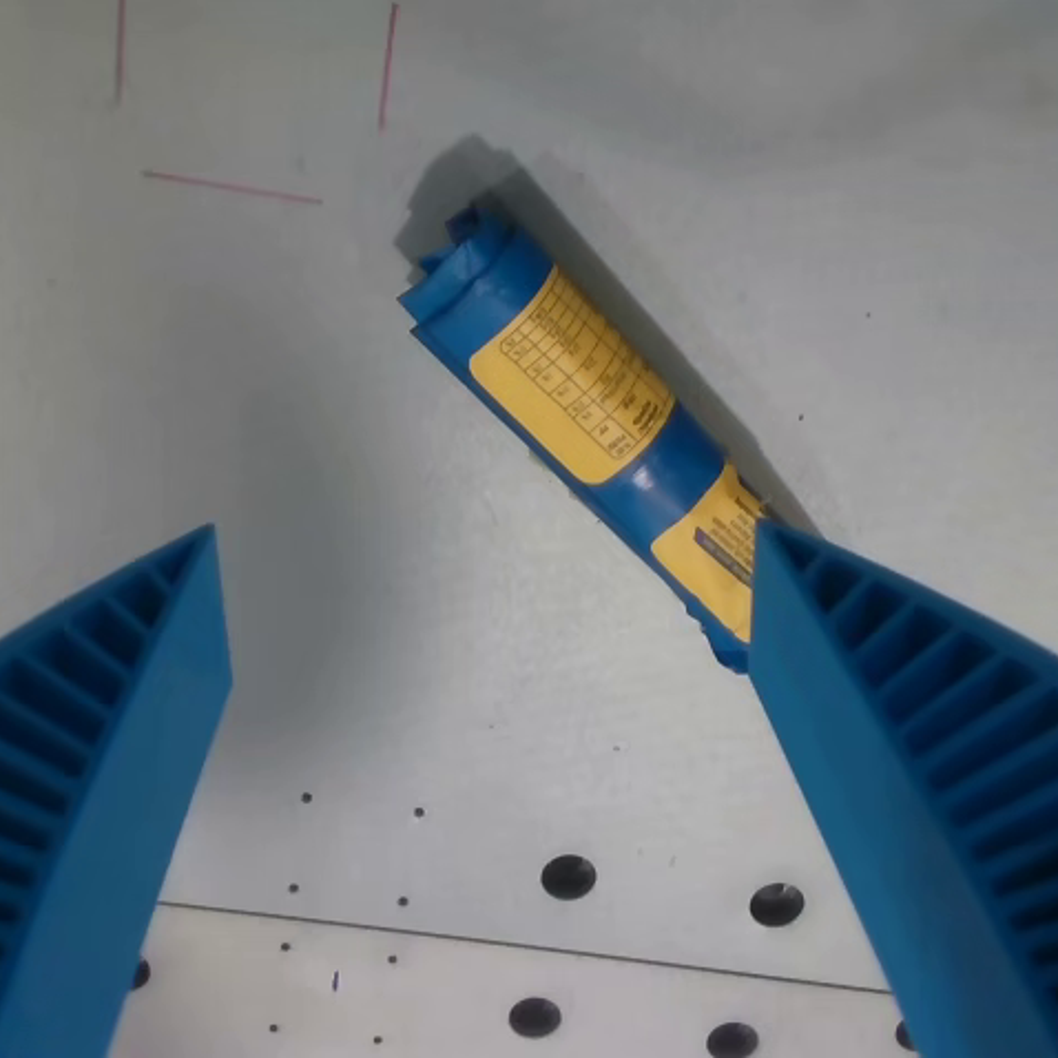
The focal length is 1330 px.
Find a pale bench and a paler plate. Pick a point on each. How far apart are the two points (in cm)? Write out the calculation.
Pale bench: pixel (69, 372), depth ≈ 35.6 cm
Paler plate: pixel (443, 990), depth ≈ 44.7 cm
Difference in the image plane ≈ 21.6 cm
Depth difference = 44.7 − 35.6 = 9.1 cm
Straight-line distance = √(difference in the image plane² + depth difference²) = √(21.6² + 9.1²) = 23.4 cm
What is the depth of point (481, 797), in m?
0.415
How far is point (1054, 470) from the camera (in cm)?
37.5
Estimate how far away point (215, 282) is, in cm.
34.7
